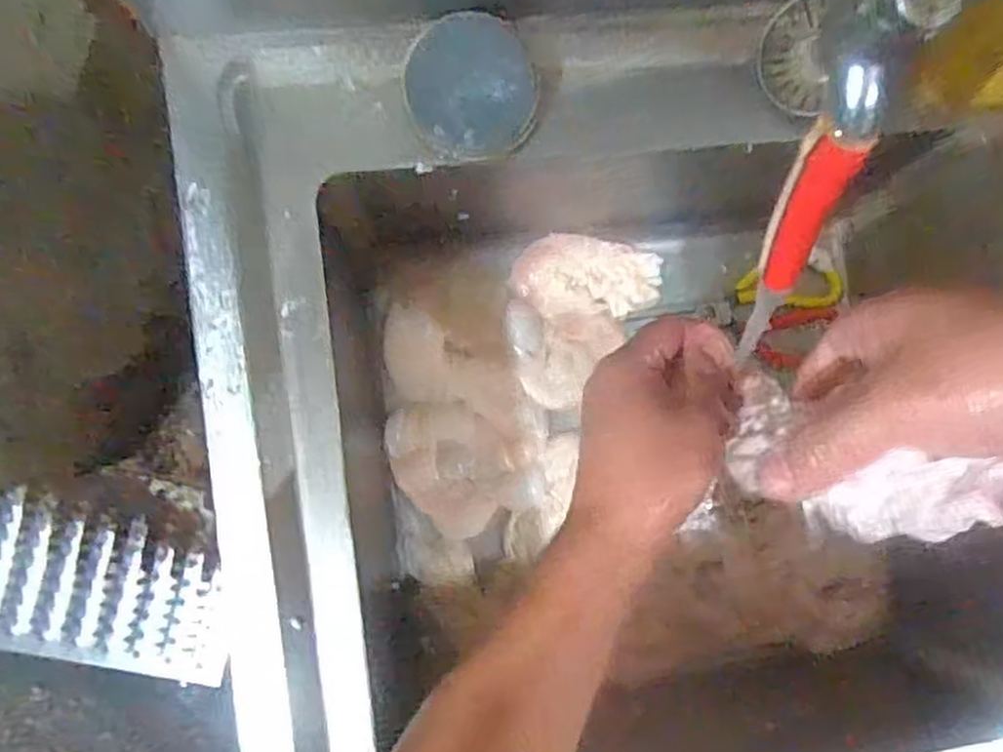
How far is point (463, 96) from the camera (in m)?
0.49
